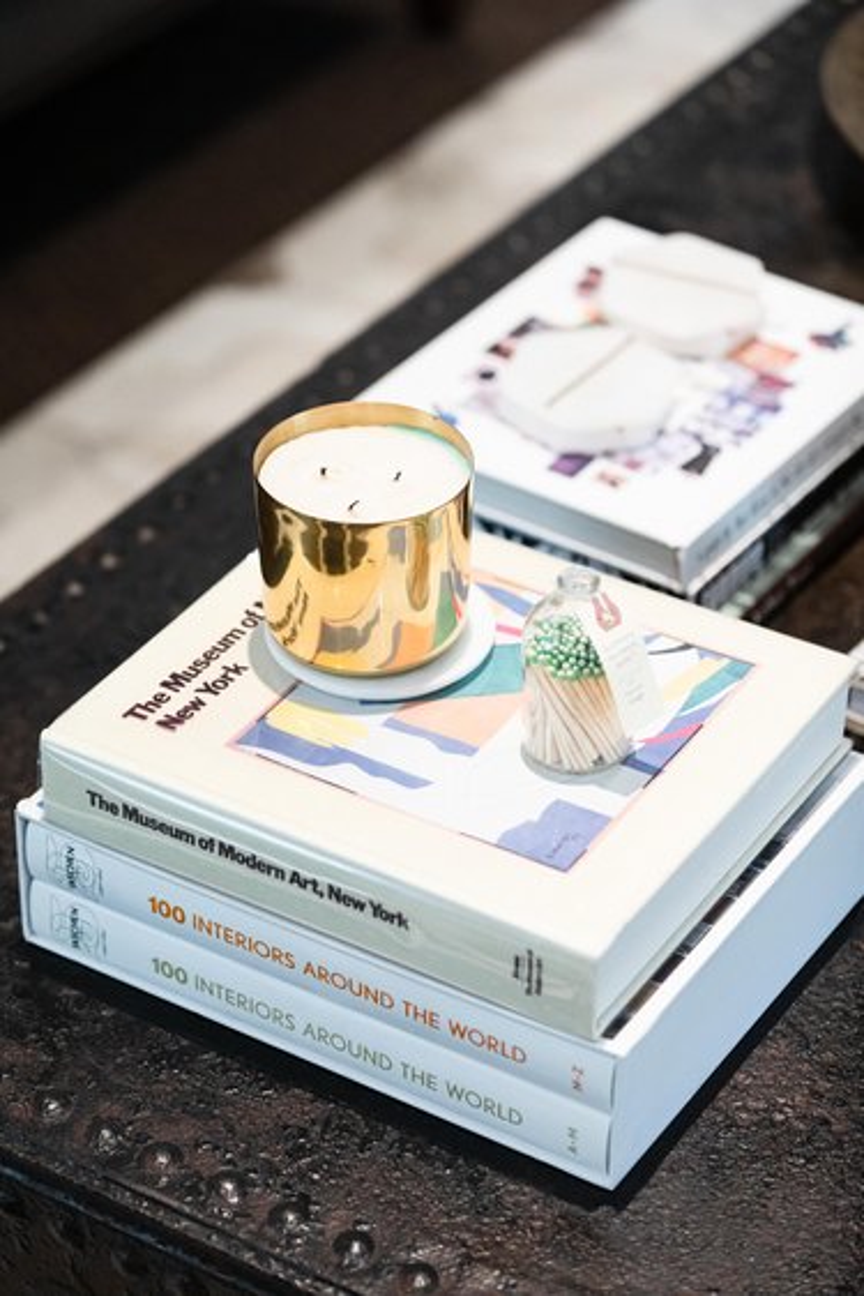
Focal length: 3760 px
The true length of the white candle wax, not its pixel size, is 0.1 metres.
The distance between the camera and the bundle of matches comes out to 1.6 metres.
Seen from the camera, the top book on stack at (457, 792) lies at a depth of 1.6 metres.
